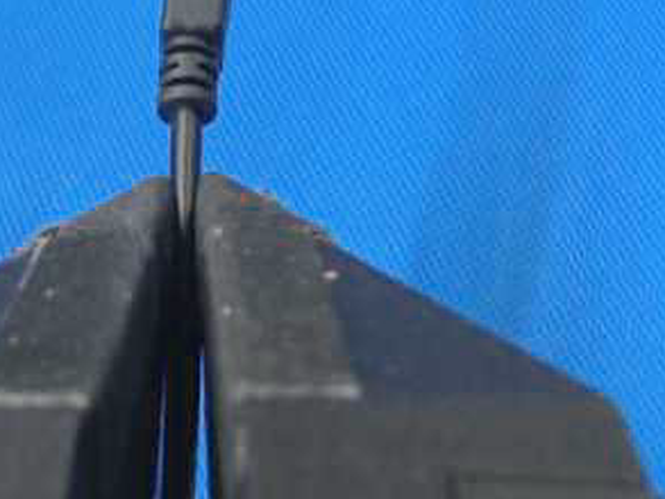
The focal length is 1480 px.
(1) Of point (296,302) and point (575,184), which lies nearer to the camera?
Solution: Point (296,302).
(2) So which is further, point (205,23) or point (10,230)?
Solution: Point (10,230).
(3) Is point (391,221) more in the foreground than point (144,241)? (Y/N)
Solution: N.
(4) the camera and point (477,94) more than 400 mm apart? (Y/N)
Solution: N.
(5) How distant is point (296,302) from point (10,230)? Measure in mm.
Solution: 132 mm.
(6) In three-dimensional space, how far apart are point (477,94) and point (575,184)? Measure in mm.
Solution: 22 mm.
(7) What's the spatial distance between point (144,241) and point (205,23)? Measure in mm.
Solution: 42 mm.
